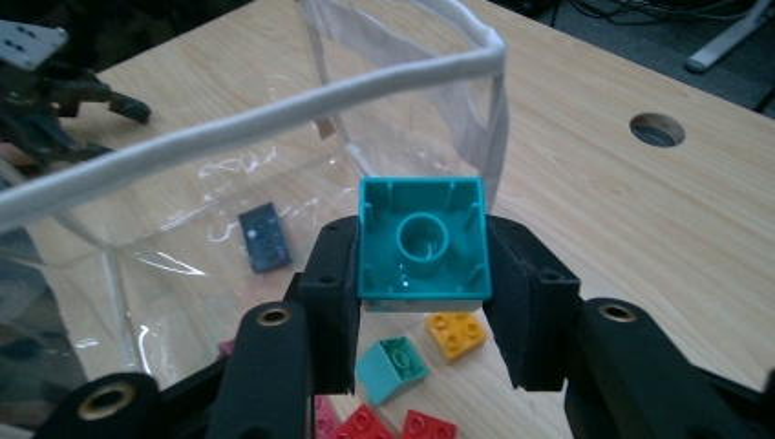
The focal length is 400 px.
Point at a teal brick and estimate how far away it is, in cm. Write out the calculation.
Position in the image: (423, 240)
Edge pixels: (422, 178), (424, 310)
Size in pixels = √((424 - 422)² + (310 - 178)²) = 132 px
Actual size ≈ 3.3 cm
Depth = focal length × actual size / size in pixels = 400 × 3.3 / 132 = 10.0 cm
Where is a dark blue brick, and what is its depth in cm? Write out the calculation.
Position in the image: (265, 236)
Edge pixels: (245, 244), (282, 233)
Size in pixels = √((282 - 245)² + (244 - 233)²) = 39 px
Actual size ≈ 3.1 cm
Depth = focal length × actual size / size in pixels = 400 × 3.1 / 39 = 31.8 cm
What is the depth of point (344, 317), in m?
0.073
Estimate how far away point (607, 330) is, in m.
0.063
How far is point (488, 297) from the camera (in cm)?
8.9
